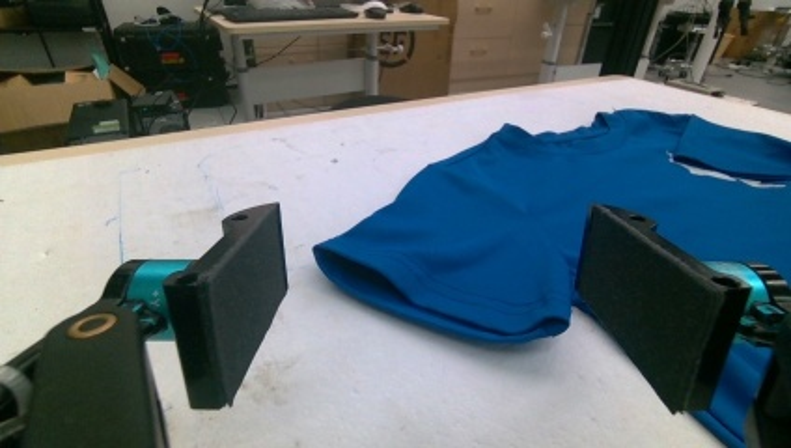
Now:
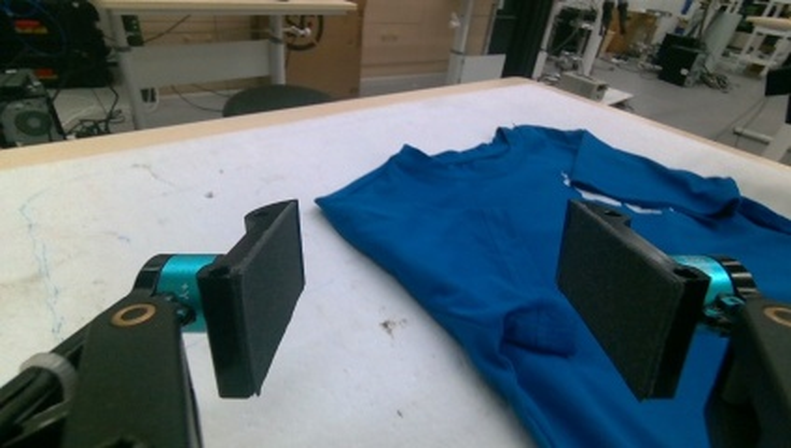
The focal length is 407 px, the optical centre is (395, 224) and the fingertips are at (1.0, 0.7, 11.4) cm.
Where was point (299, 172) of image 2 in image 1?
[408, 146]
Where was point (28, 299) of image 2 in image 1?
[211, 222]
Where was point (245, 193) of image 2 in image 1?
[363, 160]
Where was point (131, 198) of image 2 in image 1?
[274, 161]
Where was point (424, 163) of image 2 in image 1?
[524, 140]
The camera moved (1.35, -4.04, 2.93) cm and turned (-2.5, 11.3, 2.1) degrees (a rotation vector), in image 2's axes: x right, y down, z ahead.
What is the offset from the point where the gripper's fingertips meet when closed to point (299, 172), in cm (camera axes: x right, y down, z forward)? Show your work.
Same point in image 1: (408, 146)
Lens distortion: small
Corrected for the turn = (408, 146) rotated by (2.5, -11.3, -2.1) degrees = (324, 127)
Parallax in y = 127 - 172 = -45 px
Pixels from centre = 127 - 224 = -97 px
Depth = (focal length * move down - pixels from centre * move ahead) / parallax = (407 * (-4.04) - (-97) * 2.93) / (-45) = (-1644.28 - (-284.21)) / (-45) = -1360.07 / (-45) = 30.2 cm
Right of the camera = (x - centre x) * depth / focal length = (299 - 395) * 30.2 / 407 = -7.1 cm
Down from the camera = (y - centre y) * depth / focal length = (172 - 224) * 30.2 / 407 = -3.9 cm
Offset = (right, down, depth) - fingertips = (-7.1, -3.9, 30.2) - (1.0, 0.7, 11.4) = (-8.1, -4.6, 18.8) cm
If I closed now, would that point be between the fingertips? no
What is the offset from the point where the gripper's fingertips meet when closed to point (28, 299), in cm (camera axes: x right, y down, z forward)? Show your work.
Same point in image 1: (211, 222)
Lens distortion: small
Corrected for the turn = (211, 222) rotated by (2.5, -11.3, -2.1) degrees = (103, 212)
Parallax in y = 212 - 299 = -87 px
Pixels from centre = 212 - 224 = -12 px
Depth = (focal length * move down - pixels from centre * move ahead) / parallax = (407 * (-4.04) - (-12) * 2.93) / (-87) = (-1644.28 - (-35.16)) / (-87) = -1609.12 / (-87) = 18.5 cm
Right of the camera: about -16.9 cm
Down from the camera: about 3.5 cm
Offset = (right, down, depth) - fingertips = (-16.9, 3.5, 18.5) - (1.0, 0.7, 11.4) = (-17.9, 2.8, 7.1) cm
If I closed now, would that point be between the fingertips? no
